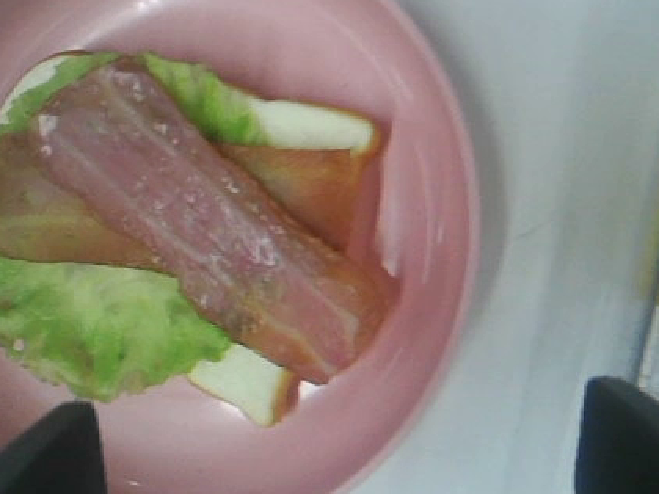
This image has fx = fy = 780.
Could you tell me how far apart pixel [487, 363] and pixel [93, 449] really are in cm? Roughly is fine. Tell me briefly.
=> Roughly 18 cm.
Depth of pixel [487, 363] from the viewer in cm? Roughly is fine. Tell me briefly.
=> About 28 cm from the camera.
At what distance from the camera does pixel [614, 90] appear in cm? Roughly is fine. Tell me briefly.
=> Roughly 27 cm.
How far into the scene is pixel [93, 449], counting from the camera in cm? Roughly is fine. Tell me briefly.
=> Looks like 12 cm.
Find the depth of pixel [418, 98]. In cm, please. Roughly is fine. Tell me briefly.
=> 26 cm or so.
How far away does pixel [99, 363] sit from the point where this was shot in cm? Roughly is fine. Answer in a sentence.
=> I'd say 27 cm.
